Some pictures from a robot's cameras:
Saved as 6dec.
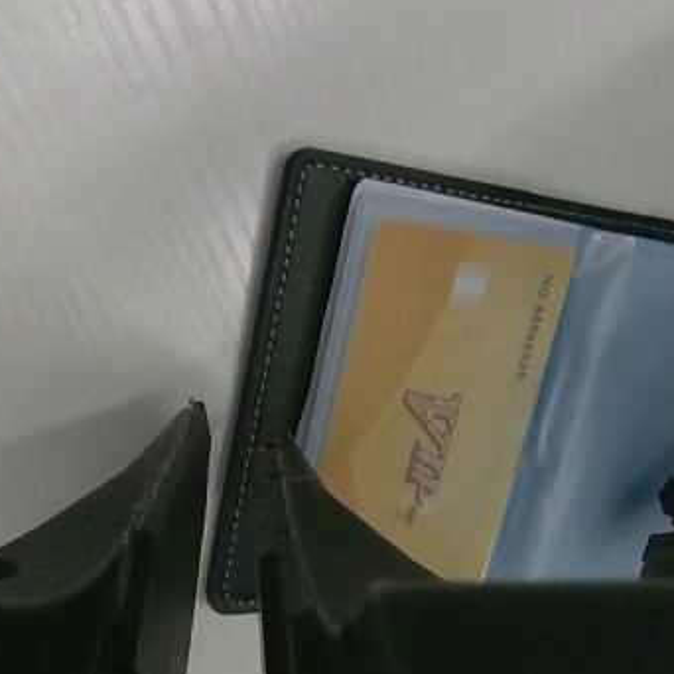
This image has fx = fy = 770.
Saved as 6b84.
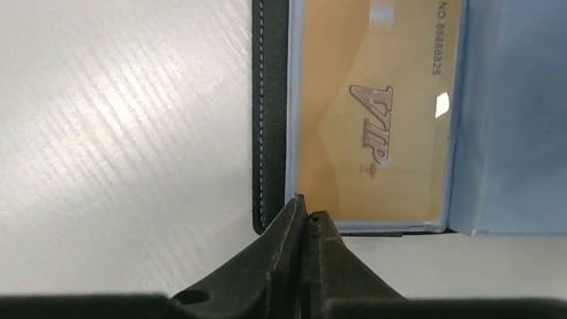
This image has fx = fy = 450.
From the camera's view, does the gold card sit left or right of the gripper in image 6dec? right
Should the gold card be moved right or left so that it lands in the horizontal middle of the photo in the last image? left
